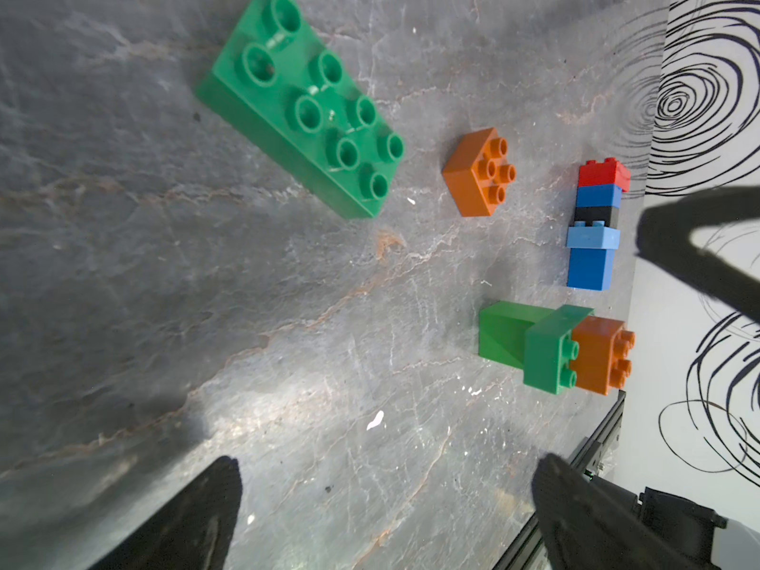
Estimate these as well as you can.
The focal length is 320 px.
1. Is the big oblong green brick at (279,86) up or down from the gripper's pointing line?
up
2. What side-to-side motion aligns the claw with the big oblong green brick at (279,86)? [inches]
1.2 inches to the left
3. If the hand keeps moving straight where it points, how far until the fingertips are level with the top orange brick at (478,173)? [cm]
about 10.9 centimeters
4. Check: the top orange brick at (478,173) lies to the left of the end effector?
no
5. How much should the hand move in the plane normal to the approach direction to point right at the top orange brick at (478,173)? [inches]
1.9 inches to the right and 2.5 inches up
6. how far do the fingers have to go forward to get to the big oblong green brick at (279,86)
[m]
about 0.042 meters
